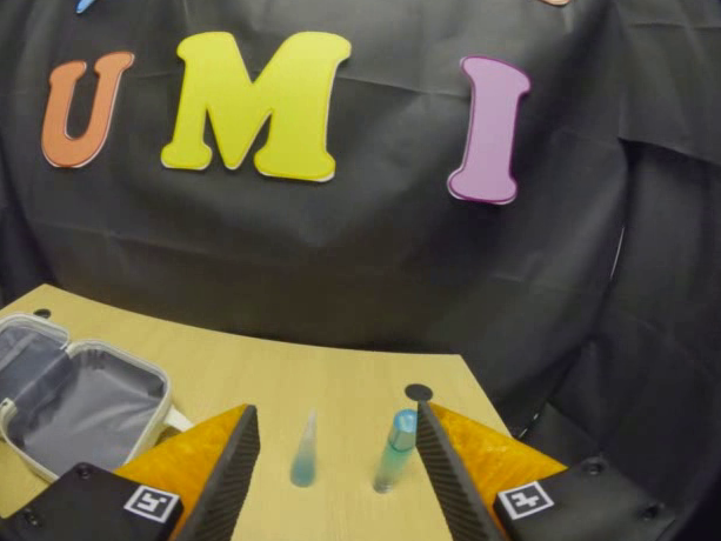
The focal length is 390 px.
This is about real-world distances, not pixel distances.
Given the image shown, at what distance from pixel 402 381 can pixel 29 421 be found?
2.131ft

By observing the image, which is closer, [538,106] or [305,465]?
[305,465]

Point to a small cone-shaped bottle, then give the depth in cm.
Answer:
[302,451], 41.0 cm

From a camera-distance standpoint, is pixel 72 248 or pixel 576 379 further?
pixel 576 379

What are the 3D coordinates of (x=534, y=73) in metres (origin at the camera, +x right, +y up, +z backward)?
(0.375, 0.465, -0.653)

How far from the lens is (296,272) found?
752 millimetres

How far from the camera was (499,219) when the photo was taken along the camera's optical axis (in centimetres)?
75.3

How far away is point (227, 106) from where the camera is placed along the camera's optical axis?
25.96 inches

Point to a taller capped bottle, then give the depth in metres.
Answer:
(394, 451), 0.383 metres

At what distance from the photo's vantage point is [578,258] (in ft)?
2.671

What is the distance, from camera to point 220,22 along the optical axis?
61.9cm

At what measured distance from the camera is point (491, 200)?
721mm

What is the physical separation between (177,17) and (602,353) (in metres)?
1.416

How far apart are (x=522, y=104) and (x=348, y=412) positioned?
0.737 m

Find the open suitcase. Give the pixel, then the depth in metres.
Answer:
(66,391), 0.425 metres

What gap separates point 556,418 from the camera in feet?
3.200

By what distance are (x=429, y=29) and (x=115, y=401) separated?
922 mm

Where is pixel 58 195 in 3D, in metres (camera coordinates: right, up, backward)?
(-0.736, 0.215, -0.717)

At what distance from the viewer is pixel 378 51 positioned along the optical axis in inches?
24.72

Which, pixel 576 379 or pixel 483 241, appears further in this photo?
pixel 576 379
